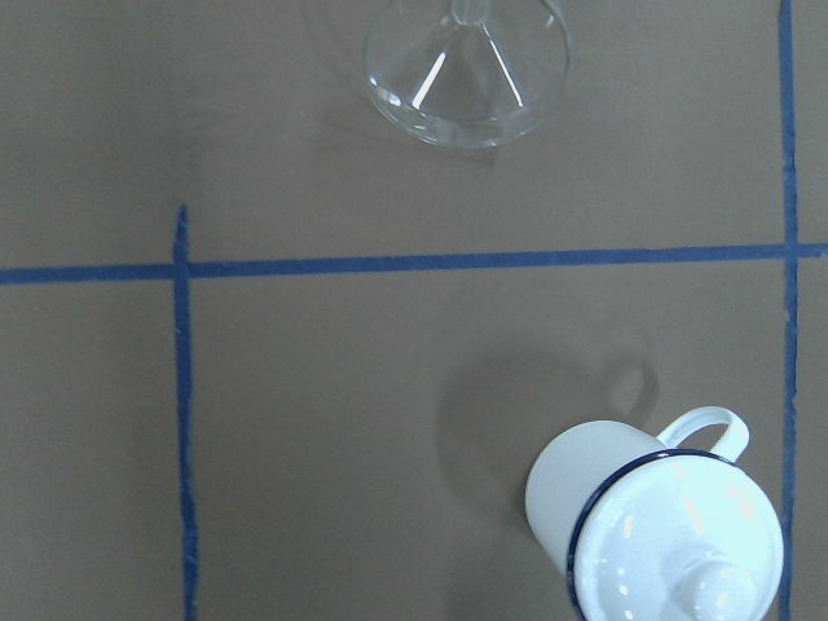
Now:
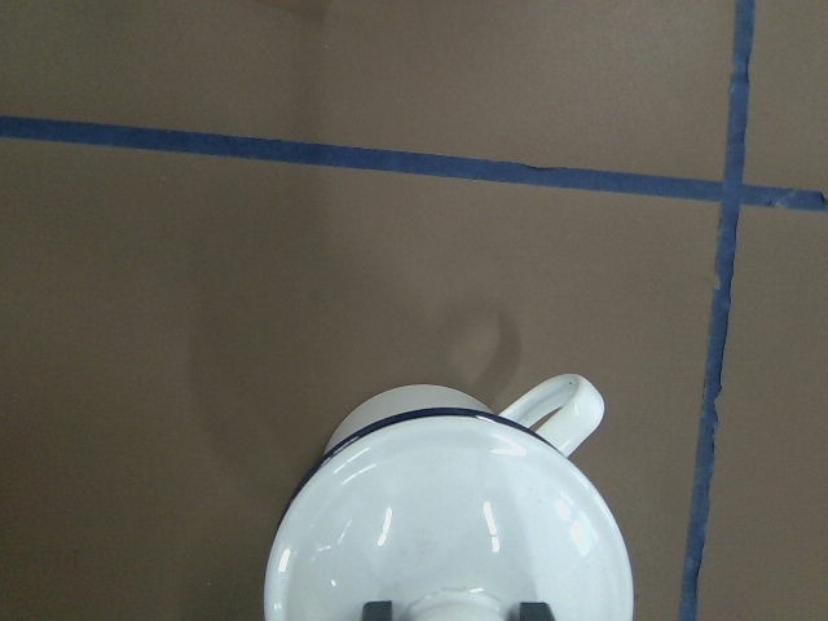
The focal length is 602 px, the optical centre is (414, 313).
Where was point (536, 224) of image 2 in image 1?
[658, 291]
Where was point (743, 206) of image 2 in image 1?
[800, 259]
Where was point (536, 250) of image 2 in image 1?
[660, 310]
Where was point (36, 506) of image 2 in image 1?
[325, 544]
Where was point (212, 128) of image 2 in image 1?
[422, 251]
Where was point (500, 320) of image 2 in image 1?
[639, 363]
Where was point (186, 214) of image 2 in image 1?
[411, 316]
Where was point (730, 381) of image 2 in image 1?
[802, 385]
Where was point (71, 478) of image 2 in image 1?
[348, 520]
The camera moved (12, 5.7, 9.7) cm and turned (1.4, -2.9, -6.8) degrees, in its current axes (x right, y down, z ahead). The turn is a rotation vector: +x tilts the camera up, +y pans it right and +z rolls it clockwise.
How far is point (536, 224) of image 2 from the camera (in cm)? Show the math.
In image 1: (658, 291)
Lens distortion: small
Corrected for the turn = (658, 291) rotated by (-1.4, 2.9, 6.8) degrees = (694, 337)
Disparity in x = 694 - 536 = 158 px
Pixels from centre = 694 - 414 = 280 px
Depth = (focal length * move right - pixels from centre * move ahead) / disparity = (602 * 12 - 280 * 9.7) / 158 = (7224 - 2716) / 158 = 4508 / 158 = 28.5 cm
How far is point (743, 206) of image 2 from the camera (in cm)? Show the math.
In image 1: (800, 259)
Lens distortion: small
Corrected for the turn = (800, 259) rotated by (-1.4, 2.9, 6.8) degrees = (847, 322)
Disparity in y = 322 - 206 = 116 px
Pixels from centre = 322 - 313 = 9 px
Depth = (focal length * move down - pixels from centre * move ahead) / disparity = (602 * 5.7 - 9 * 9.7) / 116 = (3431.4 - 87.3) / 116 = 3344.1 / 116 = 28.8 cm
